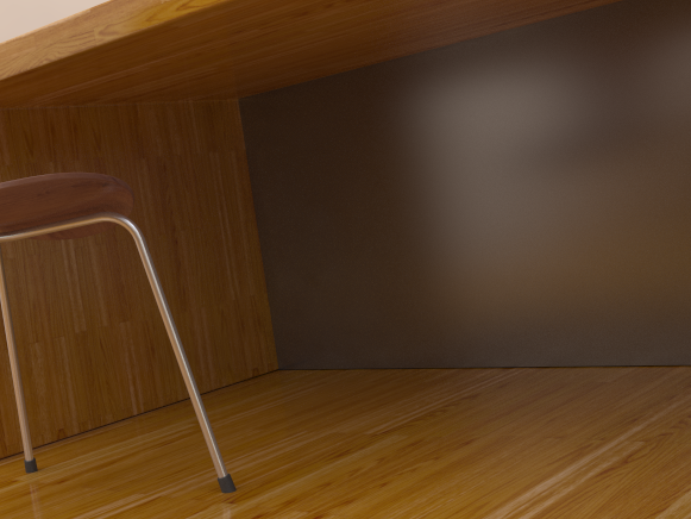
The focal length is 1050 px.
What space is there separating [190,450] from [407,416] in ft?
1.05

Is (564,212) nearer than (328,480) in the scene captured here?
No

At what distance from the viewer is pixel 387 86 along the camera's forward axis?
190cm

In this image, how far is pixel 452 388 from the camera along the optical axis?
1718mm

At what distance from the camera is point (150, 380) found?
188 cm

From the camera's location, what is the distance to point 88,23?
1.28 meters

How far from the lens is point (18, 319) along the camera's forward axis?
1.67 meters

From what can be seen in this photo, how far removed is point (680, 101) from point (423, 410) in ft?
1.93

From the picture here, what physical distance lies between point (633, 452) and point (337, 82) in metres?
0.99

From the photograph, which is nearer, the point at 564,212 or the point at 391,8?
the point at 391,8

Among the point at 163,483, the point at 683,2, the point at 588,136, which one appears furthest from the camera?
the point at 588,136

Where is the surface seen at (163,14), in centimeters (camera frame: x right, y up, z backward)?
(-21, 28, -120)

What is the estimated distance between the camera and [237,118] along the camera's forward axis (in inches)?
83.4

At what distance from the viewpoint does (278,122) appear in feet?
6.79

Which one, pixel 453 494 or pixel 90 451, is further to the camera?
pixel 90 451

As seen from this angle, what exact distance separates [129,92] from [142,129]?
0.56 feet

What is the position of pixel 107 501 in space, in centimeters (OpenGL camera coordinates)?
(-29, -30, -129)

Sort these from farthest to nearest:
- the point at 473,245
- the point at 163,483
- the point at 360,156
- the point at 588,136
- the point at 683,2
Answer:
1. the point at 360,156
2. the point at 473,245
3. the point at 588,136
4. the point at 683,2
5. the point at 163,483

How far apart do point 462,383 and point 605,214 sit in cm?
35

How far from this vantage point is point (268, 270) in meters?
2.14

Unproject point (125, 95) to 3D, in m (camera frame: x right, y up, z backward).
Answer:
(-0.38, 0.28, -1.79)

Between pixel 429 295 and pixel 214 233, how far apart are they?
440 mm

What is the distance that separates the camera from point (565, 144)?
1718mm
